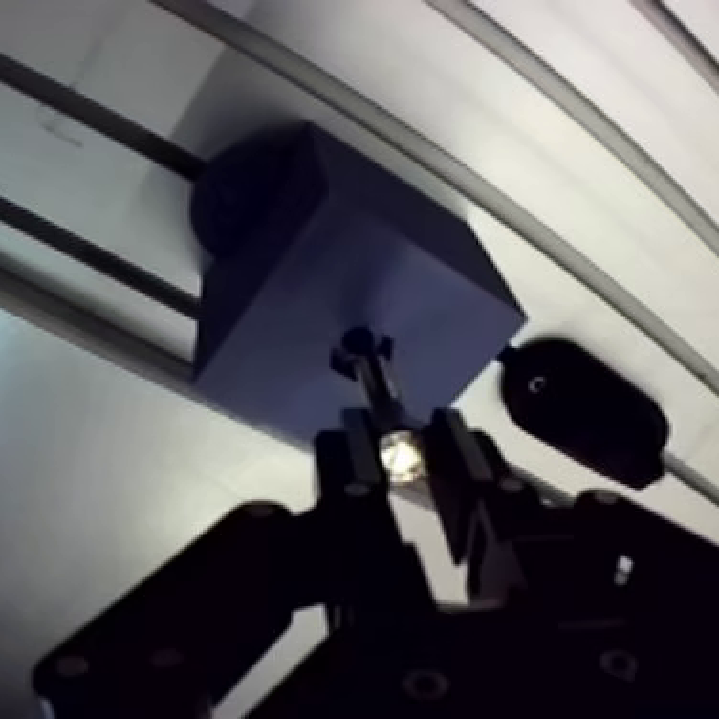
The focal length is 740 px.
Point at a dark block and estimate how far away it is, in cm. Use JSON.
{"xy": [345, 255], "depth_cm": 19.9}
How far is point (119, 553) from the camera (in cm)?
35.2
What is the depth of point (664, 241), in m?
0.274
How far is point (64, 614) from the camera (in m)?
0.382
